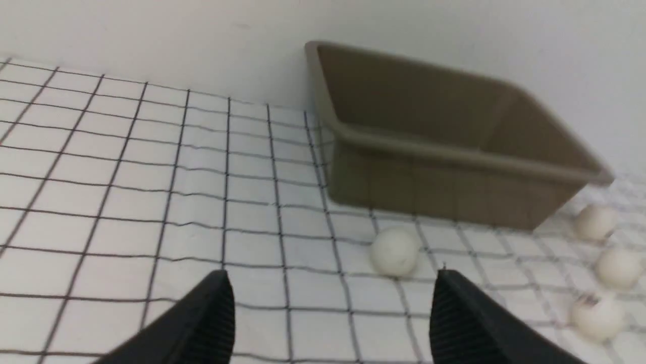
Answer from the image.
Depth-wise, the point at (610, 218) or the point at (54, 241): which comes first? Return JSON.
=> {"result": "point at (54, 241)"}
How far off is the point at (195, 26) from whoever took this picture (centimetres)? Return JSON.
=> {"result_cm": 52.4}
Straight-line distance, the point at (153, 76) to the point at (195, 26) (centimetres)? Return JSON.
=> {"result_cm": 8.0}
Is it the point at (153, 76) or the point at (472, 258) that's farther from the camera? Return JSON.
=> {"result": "point at (153, 76)"}
